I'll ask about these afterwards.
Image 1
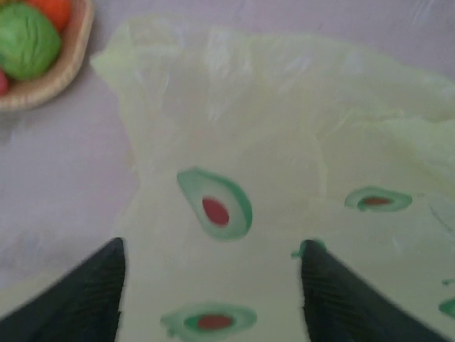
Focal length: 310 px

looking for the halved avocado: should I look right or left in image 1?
Right.
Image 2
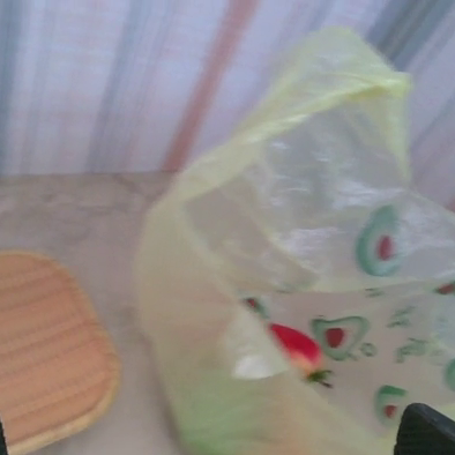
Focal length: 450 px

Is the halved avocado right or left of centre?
Right.
